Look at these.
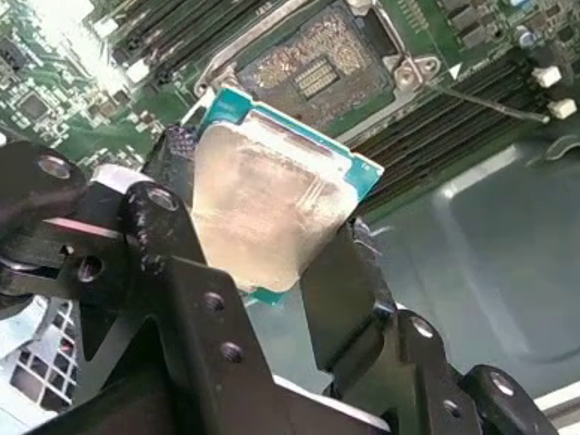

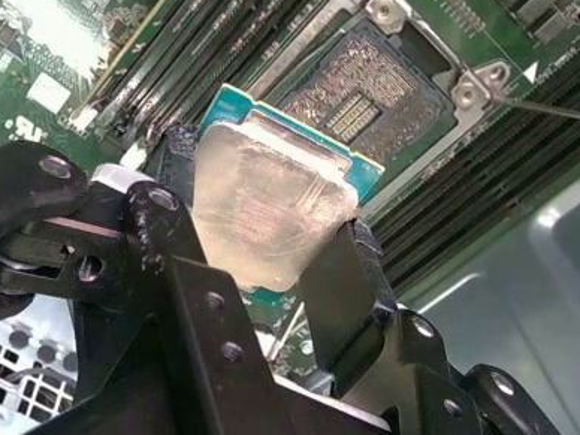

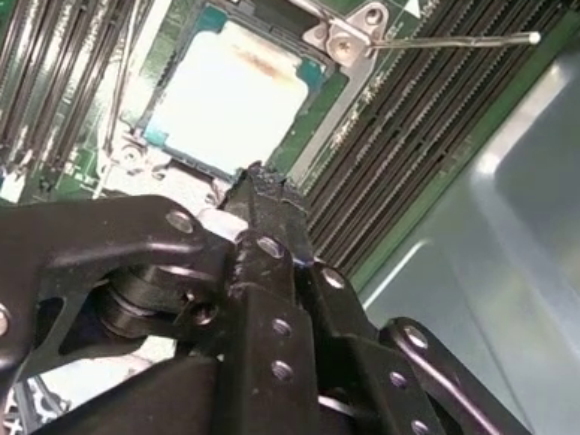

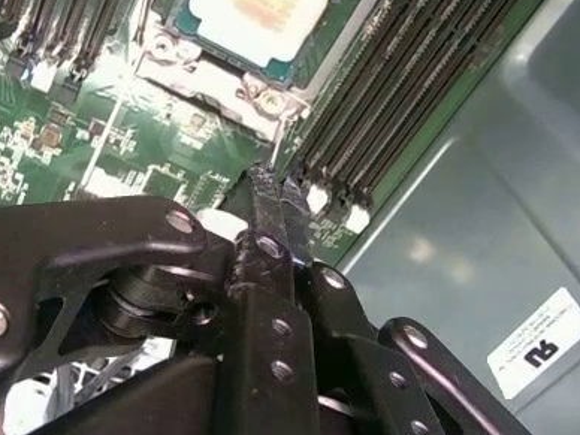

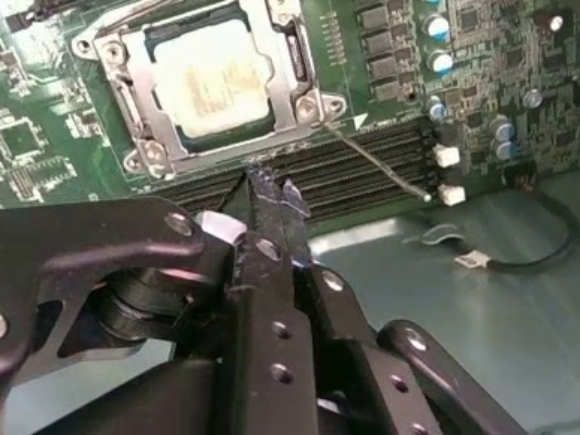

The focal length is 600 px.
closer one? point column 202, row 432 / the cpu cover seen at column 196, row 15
point column 202, row 432

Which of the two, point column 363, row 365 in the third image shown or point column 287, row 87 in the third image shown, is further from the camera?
point column 287, row 87 in the third image shown

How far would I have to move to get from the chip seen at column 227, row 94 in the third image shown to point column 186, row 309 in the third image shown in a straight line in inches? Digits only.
4.4

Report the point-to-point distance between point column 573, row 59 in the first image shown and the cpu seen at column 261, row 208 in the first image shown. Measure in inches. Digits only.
8.6

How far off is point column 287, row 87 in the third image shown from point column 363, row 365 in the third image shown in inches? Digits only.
5.0

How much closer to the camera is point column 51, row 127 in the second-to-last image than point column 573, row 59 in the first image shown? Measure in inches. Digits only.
2.6

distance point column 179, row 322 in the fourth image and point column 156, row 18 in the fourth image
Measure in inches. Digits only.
5.6

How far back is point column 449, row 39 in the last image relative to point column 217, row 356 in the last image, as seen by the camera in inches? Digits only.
6.3

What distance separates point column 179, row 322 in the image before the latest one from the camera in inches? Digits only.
4.3

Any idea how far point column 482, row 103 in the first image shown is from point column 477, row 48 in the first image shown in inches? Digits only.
1.1

